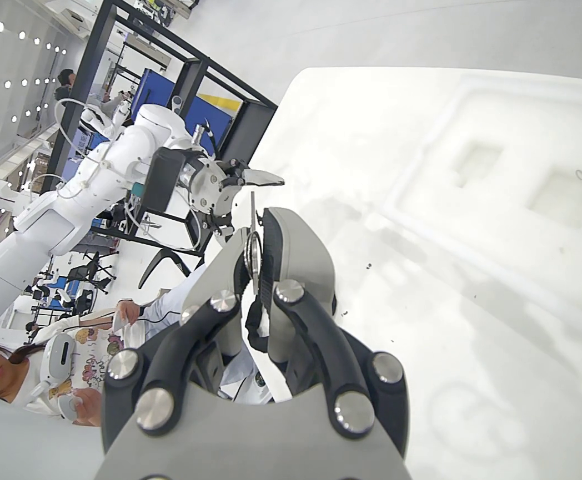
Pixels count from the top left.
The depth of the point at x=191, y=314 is 81 mm.
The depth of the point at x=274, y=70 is 1934 mm.
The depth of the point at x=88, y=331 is 824 mm.
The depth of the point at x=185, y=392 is 62 mm.
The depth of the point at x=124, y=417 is 59 mm.
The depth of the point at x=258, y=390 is 843 mm.
